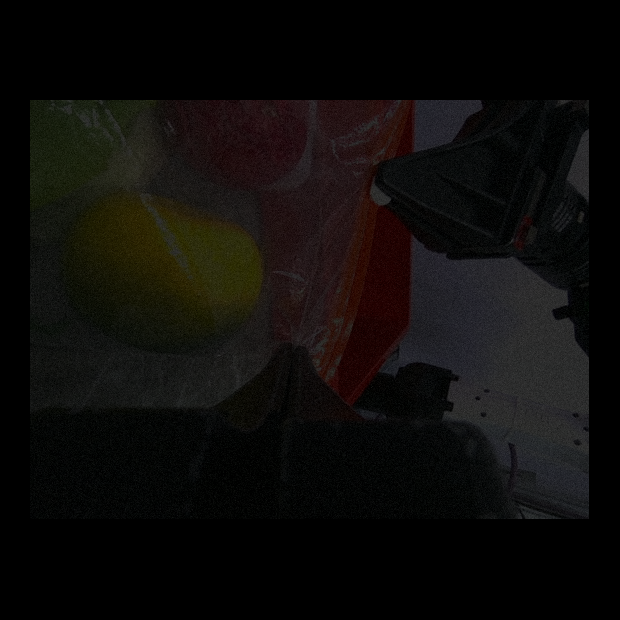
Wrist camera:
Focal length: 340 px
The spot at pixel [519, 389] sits 27.4 in from the camera.
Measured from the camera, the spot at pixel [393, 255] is 20.7 in away.
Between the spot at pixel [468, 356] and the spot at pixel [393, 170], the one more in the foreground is the spot at pixel [393, 170].
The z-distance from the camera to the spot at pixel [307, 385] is 3.8 in.
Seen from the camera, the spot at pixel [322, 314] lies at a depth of 6.1 in.
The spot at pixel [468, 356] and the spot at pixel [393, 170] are 26.0 in apart.
